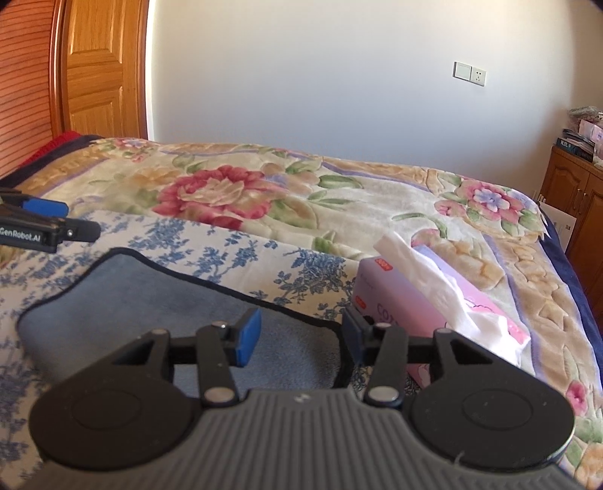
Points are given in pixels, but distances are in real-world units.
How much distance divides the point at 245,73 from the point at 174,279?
4.673ft

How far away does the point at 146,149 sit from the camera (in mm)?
752

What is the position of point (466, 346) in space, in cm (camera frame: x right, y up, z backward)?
(5.3, -3.2, -7.5)

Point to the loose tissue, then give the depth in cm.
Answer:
(445, 287), 17.6 cm

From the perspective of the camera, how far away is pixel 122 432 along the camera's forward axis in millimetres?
37

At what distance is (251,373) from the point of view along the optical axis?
0.190 metres

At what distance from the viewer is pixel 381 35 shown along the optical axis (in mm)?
1014

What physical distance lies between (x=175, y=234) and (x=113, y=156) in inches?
21.99

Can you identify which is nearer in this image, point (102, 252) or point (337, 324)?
point (337, 324)

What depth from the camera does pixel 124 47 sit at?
110.5 cm

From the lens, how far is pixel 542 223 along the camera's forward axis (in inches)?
19.75

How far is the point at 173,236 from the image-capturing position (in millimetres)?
355

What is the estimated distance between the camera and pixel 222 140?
5.059 feet

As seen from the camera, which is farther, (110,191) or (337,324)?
(110,191)

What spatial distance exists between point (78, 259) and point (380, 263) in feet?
1.239

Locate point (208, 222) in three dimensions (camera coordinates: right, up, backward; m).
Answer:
(-0.147, 0.038, -0.419)

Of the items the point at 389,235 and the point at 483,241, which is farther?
the point at 483,241

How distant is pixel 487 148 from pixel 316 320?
1.406 meters
